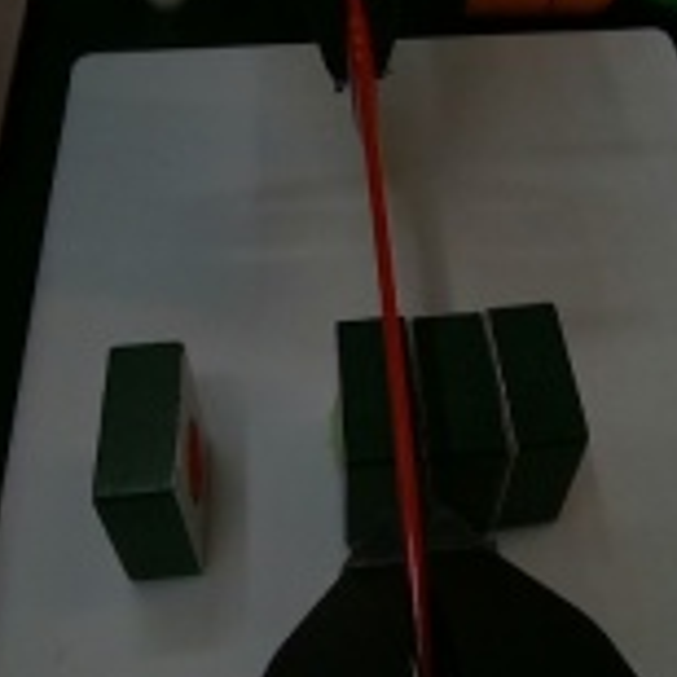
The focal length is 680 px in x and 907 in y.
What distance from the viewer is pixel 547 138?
0.978ft

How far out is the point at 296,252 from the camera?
26.7 centimetres

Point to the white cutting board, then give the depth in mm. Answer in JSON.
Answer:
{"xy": [670, 349], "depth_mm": 242}

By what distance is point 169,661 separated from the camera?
19.3 centimetres

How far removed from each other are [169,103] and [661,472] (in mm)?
232

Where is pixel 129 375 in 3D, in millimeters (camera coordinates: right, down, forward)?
(-58, 8, 195)

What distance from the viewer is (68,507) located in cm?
21.9

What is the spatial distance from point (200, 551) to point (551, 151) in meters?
0.195

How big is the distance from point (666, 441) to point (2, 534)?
0.715 feet

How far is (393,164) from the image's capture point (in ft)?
0.961

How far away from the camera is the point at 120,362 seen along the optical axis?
19.7cm

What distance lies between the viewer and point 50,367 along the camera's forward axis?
0.808ft

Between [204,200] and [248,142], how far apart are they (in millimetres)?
30

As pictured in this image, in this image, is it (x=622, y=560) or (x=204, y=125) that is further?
(x=204, y=125)

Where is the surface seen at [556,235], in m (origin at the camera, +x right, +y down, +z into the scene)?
(0.088, -0.031, 0.270)

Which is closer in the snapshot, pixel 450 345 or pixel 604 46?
pixel 450 345

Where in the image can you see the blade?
[384, 261]

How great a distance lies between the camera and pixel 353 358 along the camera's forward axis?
188 mm

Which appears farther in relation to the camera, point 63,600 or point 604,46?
point 604,46
